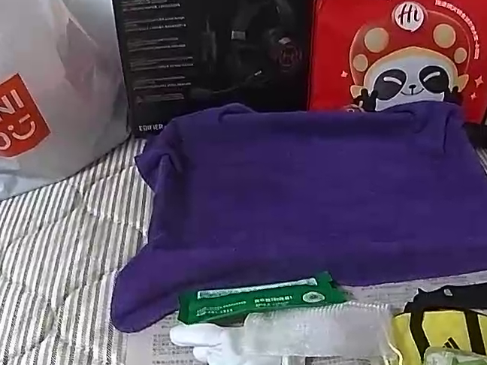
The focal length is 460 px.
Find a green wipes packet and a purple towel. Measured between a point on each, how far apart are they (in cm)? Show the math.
Green wipes packet: at (264, 300), depth ≈ 35.1 cm
Purple towel: at (317, 195), depth ≈ 45.7 cm
Gap in the image plane ≈ 10.6 cm
Depth gap = 45.7 − 35.1 = 10.6 cm
Total distance = √(gap in the image plane² + depth gap²) = √(10.6² + 10.6²) = 15.0 cm
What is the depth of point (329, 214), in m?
0.44
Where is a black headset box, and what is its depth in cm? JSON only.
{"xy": [213, 22], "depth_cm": 43.7}
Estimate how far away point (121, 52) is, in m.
0.45
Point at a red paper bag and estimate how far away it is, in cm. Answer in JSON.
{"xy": [414, 7], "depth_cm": 43.0}
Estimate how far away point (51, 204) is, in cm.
46.0
